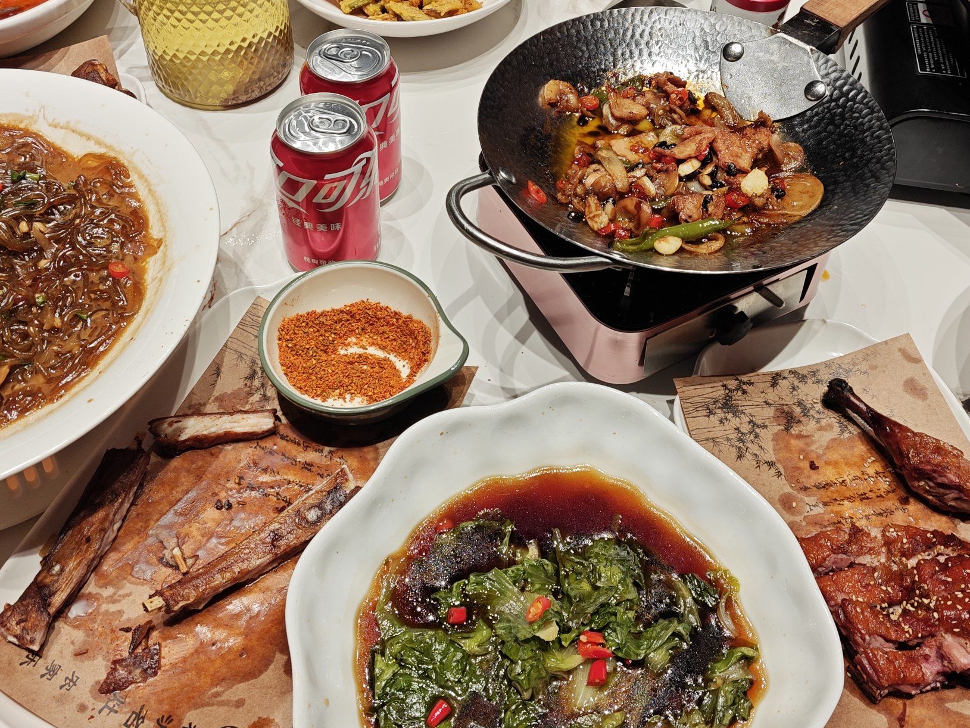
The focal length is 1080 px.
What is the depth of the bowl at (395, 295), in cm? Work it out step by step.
Opposite edges: (258, 350), (468, 350)
Real size: about 12.5 cm
Size in the image = 468 - 258 = 210 px
Depth = focal length * real size / size in the image = 1080 * 12.5 / 210 = 64.3 cm
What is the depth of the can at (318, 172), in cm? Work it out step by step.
Opposite edges: (313, 93), (336, 262)
Real size: about 11.0 cm
Size in the image = sqrt((336 - 313)^2 + (262 - 93)^2) = 171 px
Depth = focal length * real size / size in the image = 1080 * 11.0 / 171 = 69.5 cm
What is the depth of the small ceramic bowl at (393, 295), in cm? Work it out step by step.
Opposite edges: (258, 350), (469, 351)
Real size: about 12.5 cm
Size in the image = sqrt((469 - 258)^2 + (351 - 350)^2) = 211 px
Depth = focal length * real size / size in the image = 1080 * 12.5 / 211 = 64.0 cm
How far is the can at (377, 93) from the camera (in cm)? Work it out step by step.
Opposite edges: (307, 48), (401, 175)
Real size: about 10.9 cm
Size in the image = sqrt((401 - 307)^2 + (175 - 48)^2) = 158 px
Depth = focal length * real size / size in the image = 1080 * 10.9 / 158 = 74.5 cm
